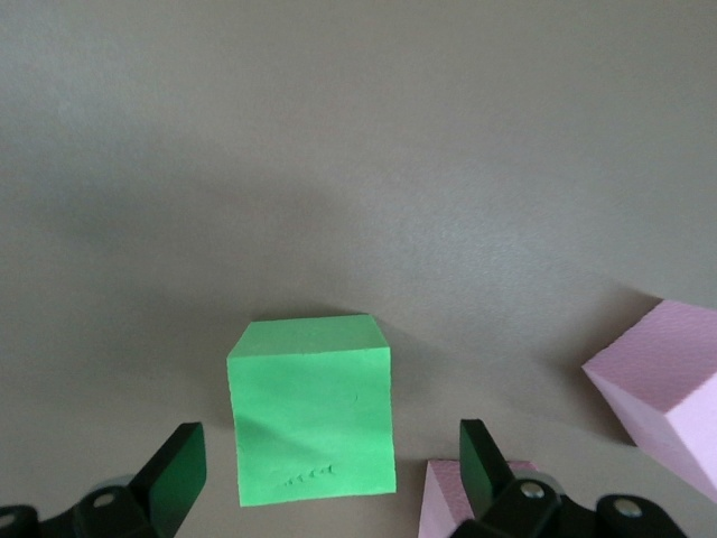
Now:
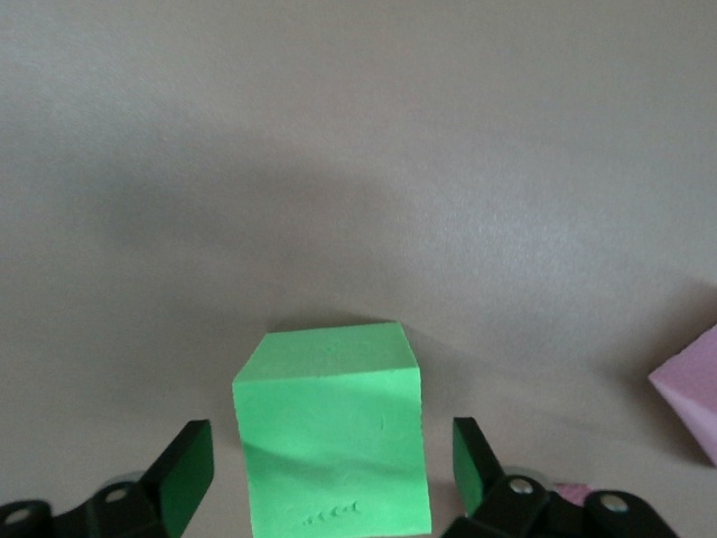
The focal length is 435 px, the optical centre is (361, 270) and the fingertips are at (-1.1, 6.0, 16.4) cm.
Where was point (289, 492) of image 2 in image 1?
[273, 456]
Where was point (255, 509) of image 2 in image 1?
[243, 472]
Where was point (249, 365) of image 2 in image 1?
[239, 345]
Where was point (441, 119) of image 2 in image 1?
[413, 137]
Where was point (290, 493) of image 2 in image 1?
[274, 457]
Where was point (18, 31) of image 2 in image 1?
[29, 35]
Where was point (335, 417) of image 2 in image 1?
[316, 390]
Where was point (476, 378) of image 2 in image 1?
[437, 366]
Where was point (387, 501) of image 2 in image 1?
[358, 464]
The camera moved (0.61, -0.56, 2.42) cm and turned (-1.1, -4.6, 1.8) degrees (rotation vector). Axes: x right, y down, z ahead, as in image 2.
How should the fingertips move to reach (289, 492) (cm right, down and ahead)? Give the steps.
Match in image 1: (273, 456)
Lens distortion: small
Corrected for the turn = (273, 456) rotated by (1.1, 4.6, -1.8) degrees = (315, 446)
Disparity in y = 446 - 492 = -46 px
Pixels from centre = 446 - 270 = 176 px
Depth = (focal length · move down - pixels from centre · move ahead) / disparity = (435 · (-0.56) - 176 · 2.42) / (-46) = (-243.6 - 425.92) / (-46) = -669.52 / (-46) = 14.6 cm
Right of the camera = (x - centre x) · depth / focal length = (289 - 361) · 14.6 / 435 = -2.4 cm
Down from the camera = (y - centre y) · depth / focal length = (492 - 270) · 14.6 / 435 = 7.5 cm
From the fingertips = (right, down, depth) - fingertips = (-2.4, 7.5, 14.6) - (-1.1, 6.0, 16.4) = (-1.3, 1.5, -1.8) cm
Between the fingers? maybe
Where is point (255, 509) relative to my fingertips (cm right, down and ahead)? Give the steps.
Match in image 1: (243, 472)
Lens distortion: small
Corrected for the turn = (243, 472) rotated by (1.1, 4.6, -1.8) degrees = (287, 461)
Disparity in y = 461 - 509 = -48 px
Pixels from centre = 461 - 270 = 191 px
Depth = (focal length · move down - pixels from centre · move ahead) / disparity = (435 · (-0.56) - 191 · 2.42) / (-48) = (-243.6 - 462.22) / (-48) = -705.82 / (-48) = 14.7 cm
Right of the camera = (x - centre x) · depth / focal length = (255 - 361) · 14.7 / 435 = -3.6 cm
Down from the camera = (y - centre y) · depth / focal length = (509 - 270) · 14.7 / 435 = 8.1 cm
From the fingertips = (right, down, depth) - fingertips = (-3.6, 8.1, 14.7) - (-1.1, 6.0, 16.4) = (-2.5, 2.1, -1.7) cm
Between the fingers? no
